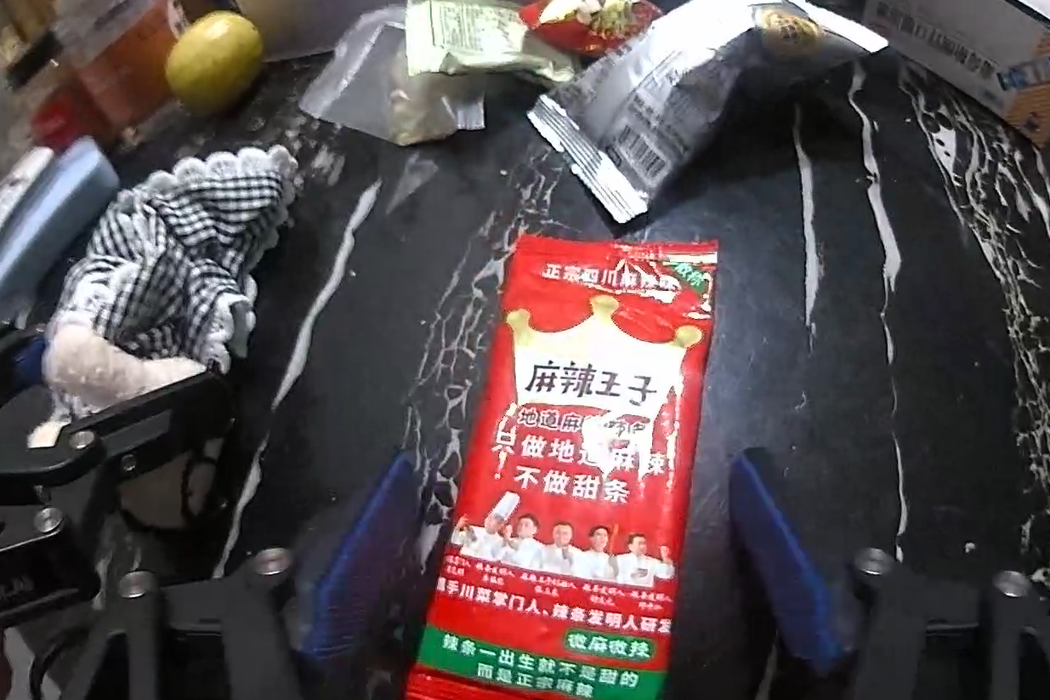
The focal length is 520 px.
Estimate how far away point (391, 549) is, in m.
0.096
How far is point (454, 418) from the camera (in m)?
0.136
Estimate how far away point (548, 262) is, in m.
0.151
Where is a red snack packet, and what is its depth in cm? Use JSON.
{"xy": [585, 471], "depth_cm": 11.7}
